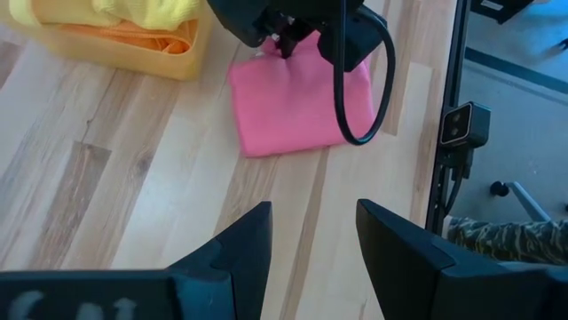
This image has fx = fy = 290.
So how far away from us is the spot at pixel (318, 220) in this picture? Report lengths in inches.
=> approximately 12.6 inches
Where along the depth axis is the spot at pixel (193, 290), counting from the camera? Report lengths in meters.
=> approximately 0.040 meters
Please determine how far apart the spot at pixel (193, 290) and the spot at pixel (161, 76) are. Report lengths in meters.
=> approximately 0.342 meters
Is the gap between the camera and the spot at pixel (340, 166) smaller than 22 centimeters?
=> no
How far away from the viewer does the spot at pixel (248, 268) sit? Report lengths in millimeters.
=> approximately 68 millimeters
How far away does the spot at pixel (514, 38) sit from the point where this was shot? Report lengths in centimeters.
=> approximately 144.4 centimeters
